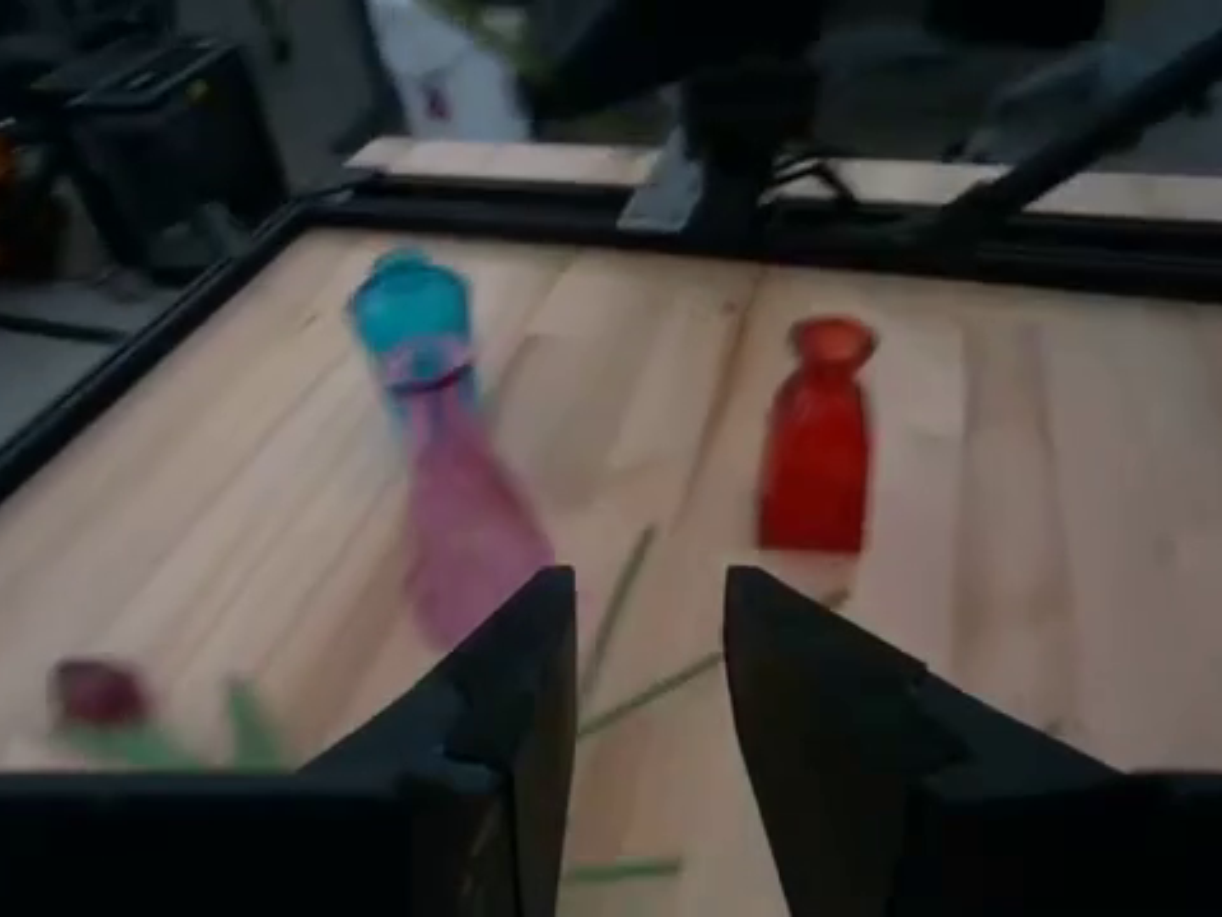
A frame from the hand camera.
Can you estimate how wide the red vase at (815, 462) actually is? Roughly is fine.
About 4 cm

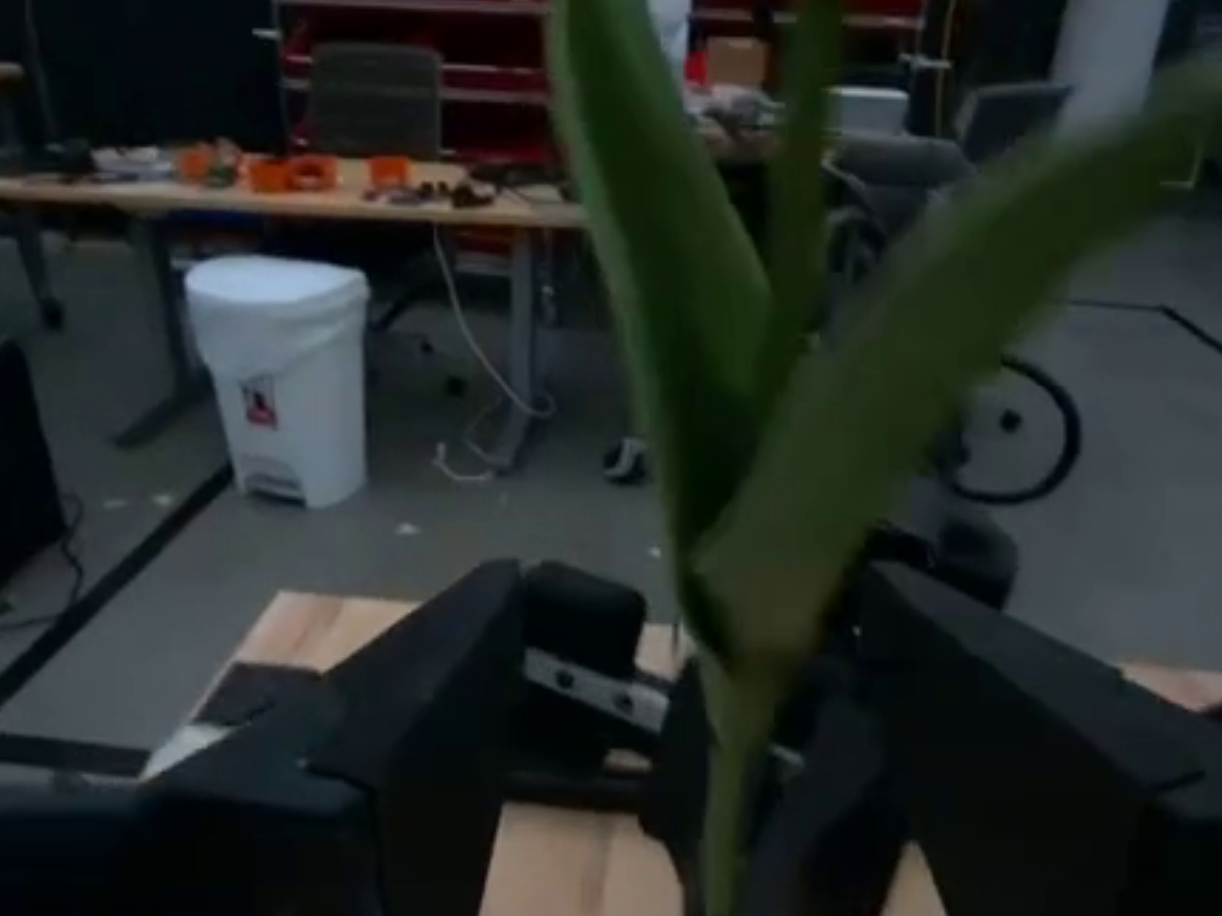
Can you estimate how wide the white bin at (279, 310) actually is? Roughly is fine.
About 36 cm

